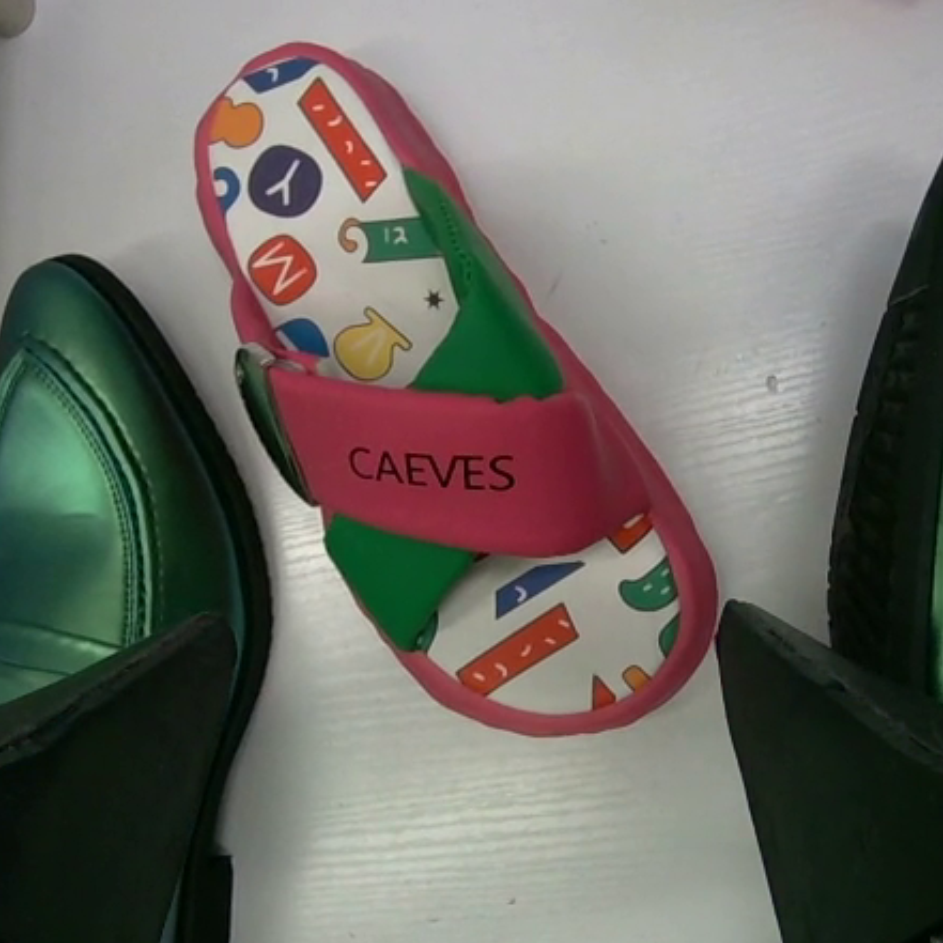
distance from fingertips to the flip-flop at (514, 539)?
7.2 cm

